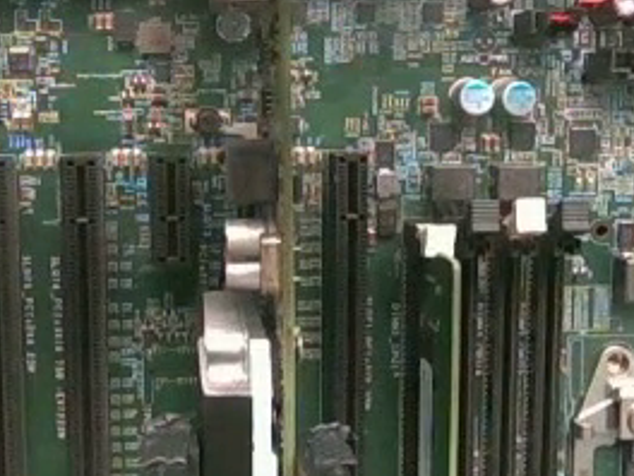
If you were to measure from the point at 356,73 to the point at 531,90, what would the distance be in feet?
0.13

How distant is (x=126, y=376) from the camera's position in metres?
0.23

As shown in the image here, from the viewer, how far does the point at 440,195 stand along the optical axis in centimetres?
22.8

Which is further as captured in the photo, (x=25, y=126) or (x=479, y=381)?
(x=479, y=381)

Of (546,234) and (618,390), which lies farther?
(618,390)

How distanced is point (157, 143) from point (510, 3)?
8.9 cm

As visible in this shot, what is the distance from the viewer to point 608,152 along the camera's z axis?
0.24 m

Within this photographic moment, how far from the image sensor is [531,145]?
0.23 meters

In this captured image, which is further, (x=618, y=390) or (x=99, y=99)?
(x=618, y=390)

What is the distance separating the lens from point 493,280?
0.771 feet

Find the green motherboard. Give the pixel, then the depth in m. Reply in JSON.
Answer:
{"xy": [94, 68], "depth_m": 0.215}

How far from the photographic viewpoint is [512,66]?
0.23 meters

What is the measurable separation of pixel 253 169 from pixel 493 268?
0.282 ft

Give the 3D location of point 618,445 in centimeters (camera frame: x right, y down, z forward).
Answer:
(7.3, 5.1, 24.9)

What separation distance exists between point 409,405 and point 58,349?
0.280 ft

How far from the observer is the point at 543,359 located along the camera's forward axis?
240 millimetres

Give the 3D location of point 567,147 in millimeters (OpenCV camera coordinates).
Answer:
(59, -22, 235)

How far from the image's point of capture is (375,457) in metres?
0.24

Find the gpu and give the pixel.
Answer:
(236, 429)
